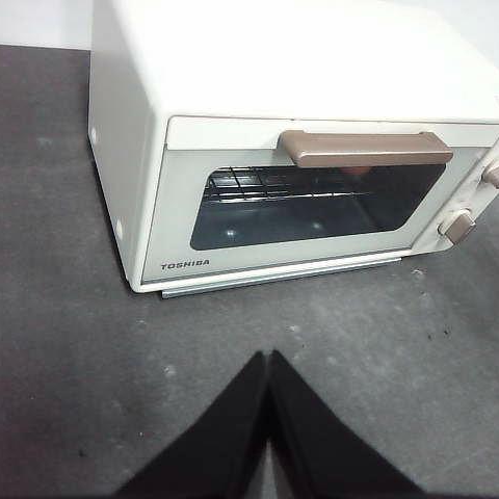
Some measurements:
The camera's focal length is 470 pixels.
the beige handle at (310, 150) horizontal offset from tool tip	2.5 cm right
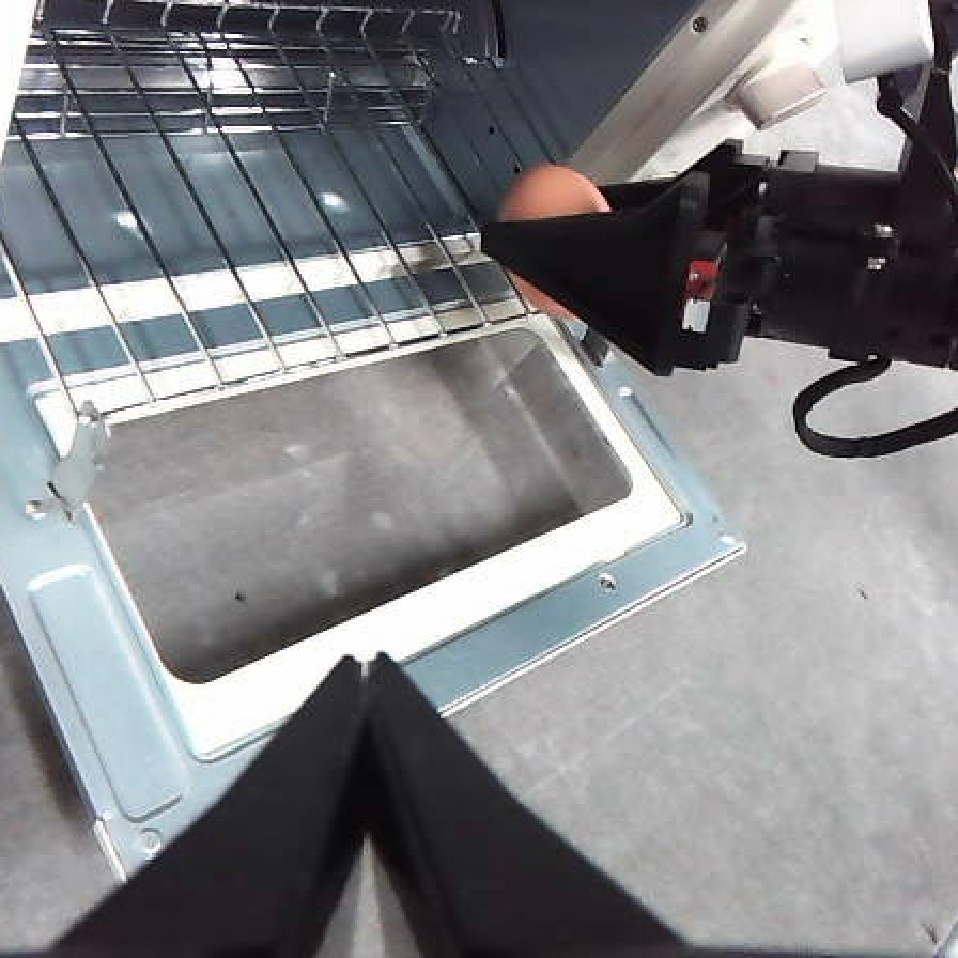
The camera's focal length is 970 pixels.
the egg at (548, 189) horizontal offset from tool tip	7.0 cm right
